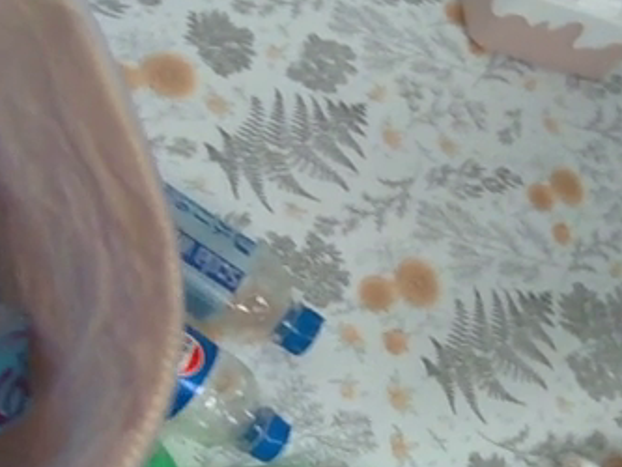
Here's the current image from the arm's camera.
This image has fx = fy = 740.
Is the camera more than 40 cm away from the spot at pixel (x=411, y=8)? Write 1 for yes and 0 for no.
1

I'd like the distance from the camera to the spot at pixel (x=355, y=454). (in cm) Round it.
approximately 51 cm

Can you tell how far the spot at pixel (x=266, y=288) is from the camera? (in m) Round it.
approximately 0.47 m

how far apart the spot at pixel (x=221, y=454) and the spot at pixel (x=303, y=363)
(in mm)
approximately 87 mm

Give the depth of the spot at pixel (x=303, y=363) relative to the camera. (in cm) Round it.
approximately 52 cm

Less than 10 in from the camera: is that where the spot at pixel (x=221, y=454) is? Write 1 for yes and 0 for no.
0

